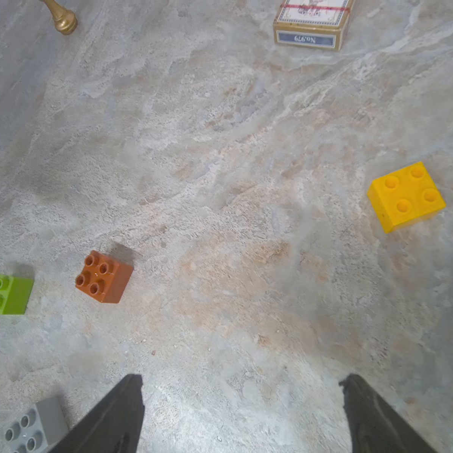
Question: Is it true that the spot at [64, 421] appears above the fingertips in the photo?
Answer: no

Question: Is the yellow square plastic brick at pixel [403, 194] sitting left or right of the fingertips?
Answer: right

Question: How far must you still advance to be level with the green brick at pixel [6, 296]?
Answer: 12.3 cm

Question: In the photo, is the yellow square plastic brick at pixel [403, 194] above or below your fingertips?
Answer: above

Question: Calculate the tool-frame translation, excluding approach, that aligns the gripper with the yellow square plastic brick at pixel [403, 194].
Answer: right: 10.4 cm, up: 4.0 cm

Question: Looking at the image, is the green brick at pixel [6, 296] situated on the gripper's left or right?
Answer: left

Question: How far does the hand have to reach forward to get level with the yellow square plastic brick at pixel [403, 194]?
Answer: 9.6 cm

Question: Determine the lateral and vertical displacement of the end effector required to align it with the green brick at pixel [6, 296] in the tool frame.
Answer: left: 21.6 cm, down: 5.9 cm

